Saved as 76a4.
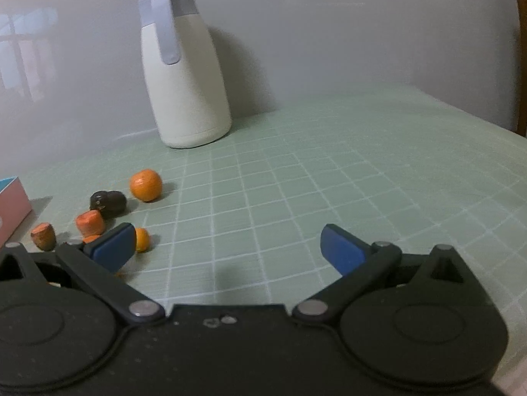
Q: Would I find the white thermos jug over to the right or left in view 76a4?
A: left
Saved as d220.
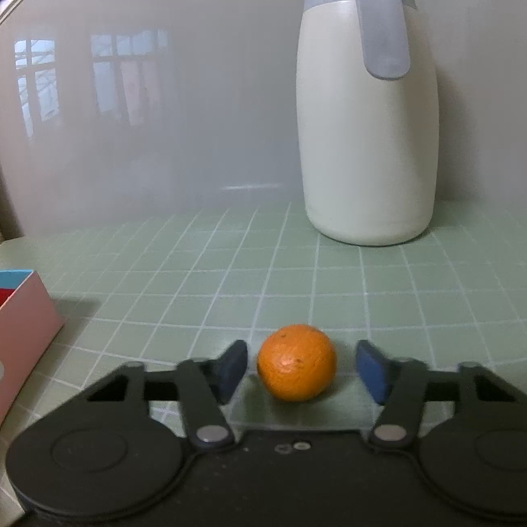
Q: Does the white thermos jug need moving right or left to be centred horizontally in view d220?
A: left
